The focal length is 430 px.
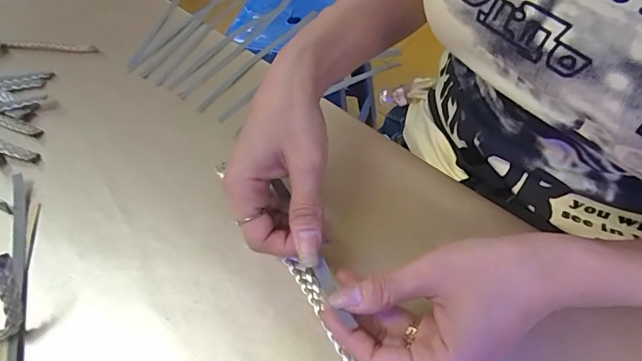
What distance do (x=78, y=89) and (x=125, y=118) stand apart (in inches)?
2.96

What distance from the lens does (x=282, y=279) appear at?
1.014 feet

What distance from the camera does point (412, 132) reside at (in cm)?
42.1

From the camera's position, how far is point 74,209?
0.357 m

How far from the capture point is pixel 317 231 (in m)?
0.265

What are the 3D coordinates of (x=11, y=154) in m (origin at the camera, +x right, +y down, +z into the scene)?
(-0.275, -0.024, 0.380)

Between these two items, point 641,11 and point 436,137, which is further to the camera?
point 436,137

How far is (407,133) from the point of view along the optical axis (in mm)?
430

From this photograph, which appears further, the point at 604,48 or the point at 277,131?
the point at 277,131

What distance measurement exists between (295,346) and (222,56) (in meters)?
0.302

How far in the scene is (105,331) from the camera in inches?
11.67

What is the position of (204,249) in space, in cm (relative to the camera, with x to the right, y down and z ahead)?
(-8.8, 5.1, 32.9)

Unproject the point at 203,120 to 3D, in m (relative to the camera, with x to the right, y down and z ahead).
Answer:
(-0.110, -0.056, 0.399)

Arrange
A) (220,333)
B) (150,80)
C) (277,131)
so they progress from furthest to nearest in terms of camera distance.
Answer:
(150,80), (220,333), (277,131)

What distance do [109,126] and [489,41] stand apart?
346 mm

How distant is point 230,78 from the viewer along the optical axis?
427 millimetres

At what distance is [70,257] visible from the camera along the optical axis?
0.328 metres

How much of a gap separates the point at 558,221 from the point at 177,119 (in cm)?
32.9

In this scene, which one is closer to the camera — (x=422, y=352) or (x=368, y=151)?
(x=422, y=352)

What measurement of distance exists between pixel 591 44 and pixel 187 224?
28.8 cm

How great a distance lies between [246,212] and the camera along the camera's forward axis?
10.53 inches

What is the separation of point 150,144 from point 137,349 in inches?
7.21

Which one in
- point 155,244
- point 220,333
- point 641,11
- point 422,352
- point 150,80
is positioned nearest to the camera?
point 641,11
